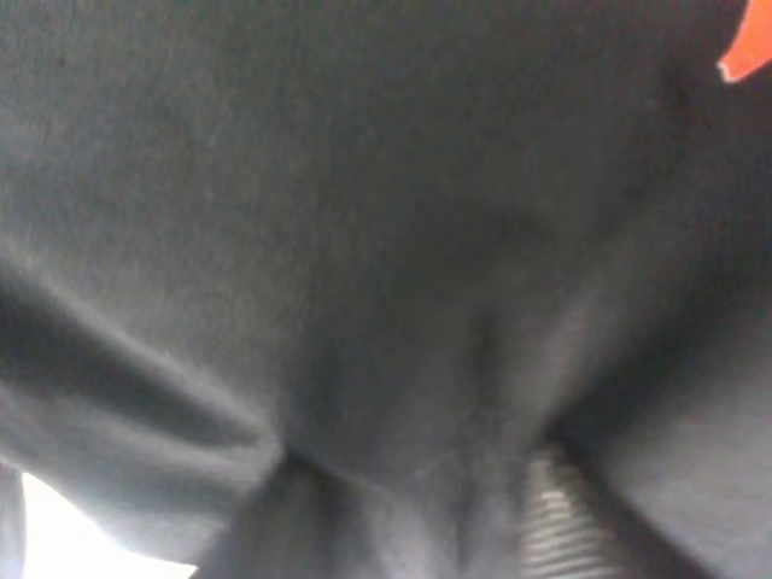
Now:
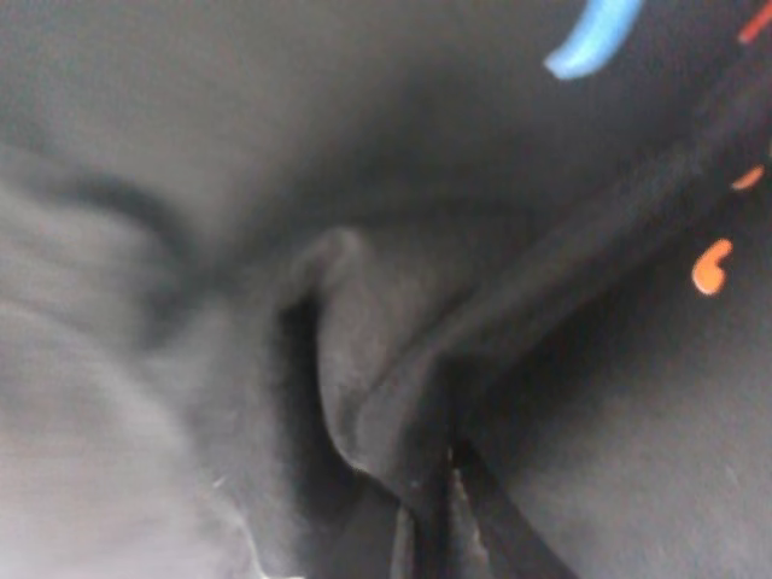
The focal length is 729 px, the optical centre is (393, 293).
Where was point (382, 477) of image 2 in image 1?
on the gripper
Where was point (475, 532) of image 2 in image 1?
on the gripper
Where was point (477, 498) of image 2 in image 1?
on the gripper
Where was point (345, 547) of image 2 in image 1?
on the gripper
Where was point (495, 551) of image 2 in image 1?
on the gripper
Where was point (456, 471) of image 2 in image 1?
on the gripper
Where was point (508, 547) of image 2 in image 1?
on the gripper
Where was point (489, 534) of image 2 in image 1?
on the gripper
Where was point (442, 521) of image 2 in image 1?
moved
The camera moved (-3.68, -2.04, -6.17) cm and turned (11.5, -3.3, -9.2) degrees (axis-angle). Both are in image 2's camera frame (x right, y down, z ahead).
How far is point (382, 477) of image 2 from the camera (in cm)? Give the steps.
In image 1: it moves with the camera, so can't triangulate
Depth ≈ 10.5 cm
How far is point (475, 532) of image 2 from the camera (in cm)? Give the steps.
In image 1: it moves with the camera, so can't triangulate
Depth ≈ 9.4 cm
